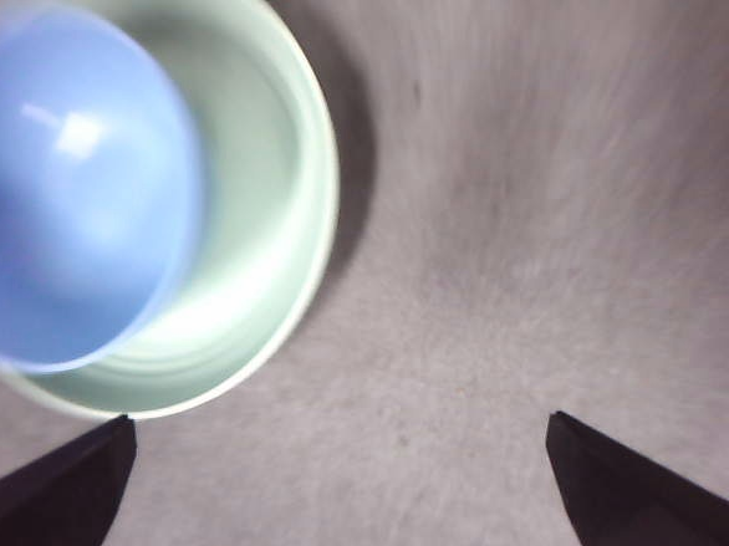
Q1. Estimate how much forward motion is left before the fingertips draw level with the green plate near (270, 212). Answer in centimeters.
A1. 15.4 cm more.

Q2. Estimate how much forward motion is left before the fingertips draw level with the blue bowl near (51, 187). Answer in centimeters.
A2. 17.0 cm more.

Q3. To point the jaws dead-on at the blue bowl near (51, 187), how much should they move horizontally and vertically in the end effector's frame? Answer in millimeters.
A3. It's 141 mm to the left and 23 mm up in the gripper's frame.

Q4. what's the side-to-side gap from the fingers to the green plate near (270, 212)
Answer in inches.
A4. About 1.3 in to the left, I think.

